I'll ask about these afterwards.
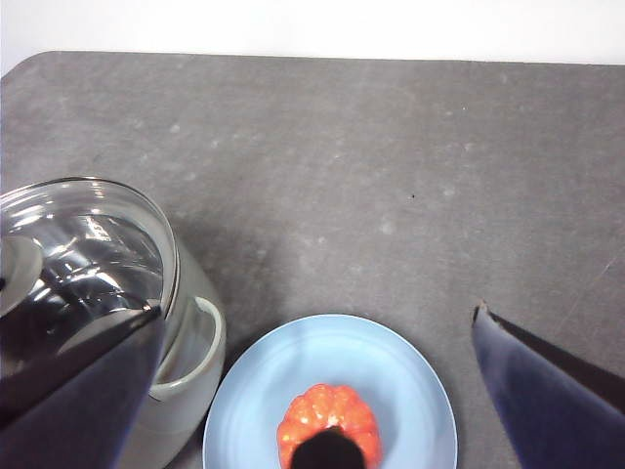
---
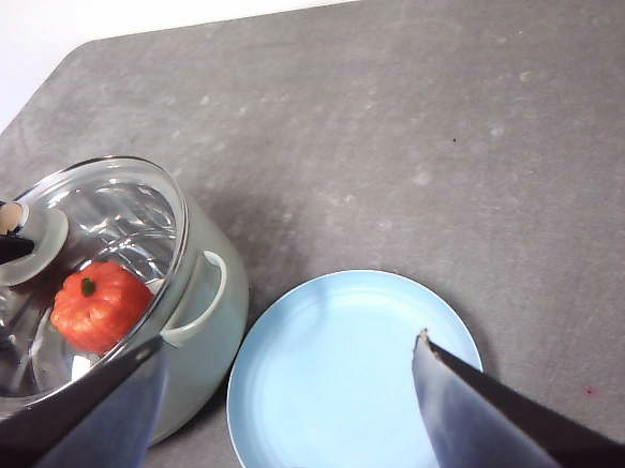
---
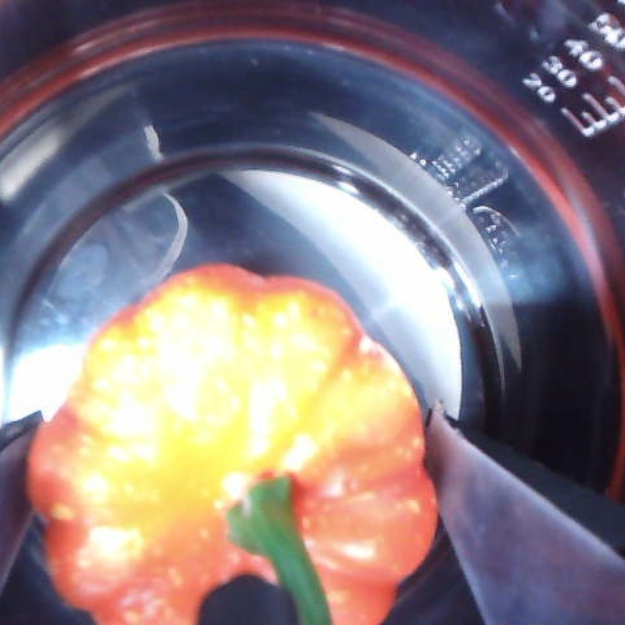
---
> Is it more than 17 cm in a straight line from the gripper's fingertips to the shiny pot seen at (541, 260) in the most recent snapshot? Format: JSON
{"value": false}
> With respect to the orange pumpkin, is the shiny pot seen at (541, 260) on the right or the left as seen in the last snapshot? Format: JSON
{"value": "right"}
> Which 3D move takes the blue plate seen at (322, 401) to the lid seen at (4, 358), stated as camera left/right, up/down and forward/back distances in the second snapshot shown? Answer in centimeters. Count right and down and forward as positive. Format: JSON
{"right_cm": -26.9, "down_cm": -3.1, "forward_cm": 2.1}
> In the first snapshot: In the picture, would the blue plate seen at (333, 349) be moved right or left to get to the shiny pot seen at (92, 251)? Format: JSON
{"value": "left"}
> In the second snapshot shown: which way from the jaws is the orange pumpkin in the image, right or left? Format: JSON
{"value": "left"}
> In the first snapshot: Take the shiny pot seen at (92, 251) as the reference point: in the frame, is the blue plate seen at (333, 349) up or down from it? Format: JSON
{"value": "down"}
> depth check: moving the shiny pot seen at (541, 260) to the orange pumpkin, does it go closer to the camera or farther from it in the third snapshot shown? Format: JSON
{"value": "closer"}
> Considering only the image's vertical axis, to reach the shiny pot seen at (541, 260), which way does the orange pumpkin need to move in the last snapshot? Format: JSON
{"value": "up"}
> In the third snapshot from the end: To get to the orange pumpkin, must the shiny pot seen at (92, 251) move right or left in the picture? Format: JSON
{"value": "right"}
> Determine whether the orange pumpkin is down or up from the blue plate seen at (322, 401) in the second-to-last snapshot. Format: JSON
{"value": "up"}
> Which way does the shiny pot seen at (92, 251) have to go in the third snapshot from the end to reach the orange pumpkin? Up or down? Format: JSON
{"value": "down"}
